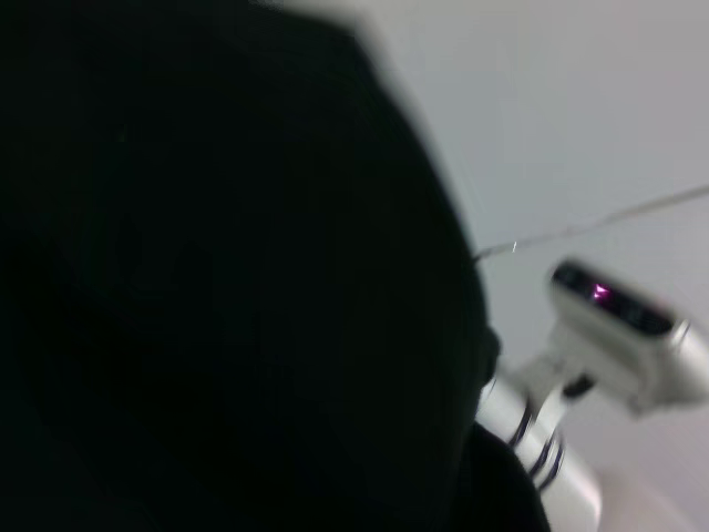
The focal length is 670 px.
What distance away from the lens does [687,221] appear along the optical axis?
69.8 cm

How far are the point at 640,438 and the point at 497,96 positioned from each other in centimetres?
39.5

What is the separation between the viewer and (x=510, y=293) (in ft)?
2.395

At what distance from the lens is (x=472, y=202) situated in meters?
0.741

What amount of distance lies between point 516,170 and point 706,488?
382mm

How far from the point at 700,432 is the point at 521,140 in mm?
355

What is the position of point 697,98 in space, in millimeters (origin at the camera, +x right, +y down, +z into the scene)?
(360, -177, 700)

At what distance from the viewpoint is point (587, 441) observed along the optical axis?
72.0 centimetres

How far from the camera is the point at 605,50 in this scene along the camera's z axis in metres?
0.721

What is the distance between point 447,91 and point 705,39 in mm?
266

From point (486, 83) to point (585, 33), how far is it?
0.113m

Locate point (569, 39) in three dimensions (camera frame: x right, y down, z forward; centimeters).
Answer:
(23.9, -24.8, 73.0)

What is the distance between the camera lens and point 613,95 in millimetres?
717

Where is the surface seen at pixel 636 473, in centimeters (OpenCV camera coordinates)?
(30.4, 21.4, 71.5)

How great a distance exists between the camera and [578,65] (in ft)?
2.383

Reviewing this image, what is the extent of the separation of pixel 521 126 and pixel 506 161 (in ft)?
0.131

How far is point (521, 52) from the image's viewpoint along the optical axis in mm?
739

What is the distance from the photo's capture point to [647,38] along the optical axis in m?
0.713
